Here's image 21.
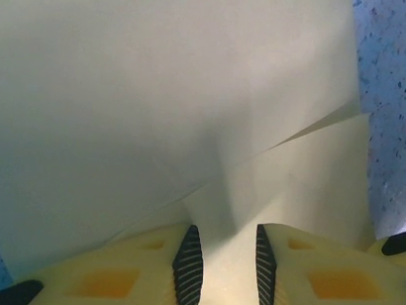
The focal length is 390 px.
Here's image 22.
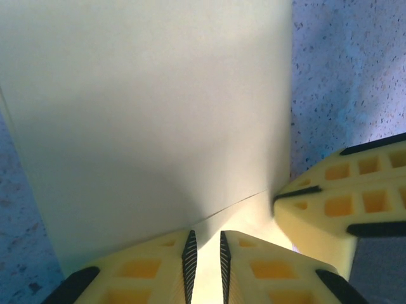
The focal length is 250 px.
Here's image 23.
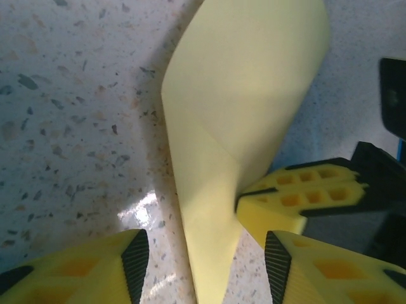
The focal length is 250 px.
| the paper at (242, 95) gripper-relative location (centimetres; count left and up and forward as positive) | -2, 4, 6 |
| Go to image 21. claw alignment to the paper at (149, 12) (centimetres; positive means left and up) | 2, 5 |
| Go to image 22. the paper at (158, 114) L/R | left |
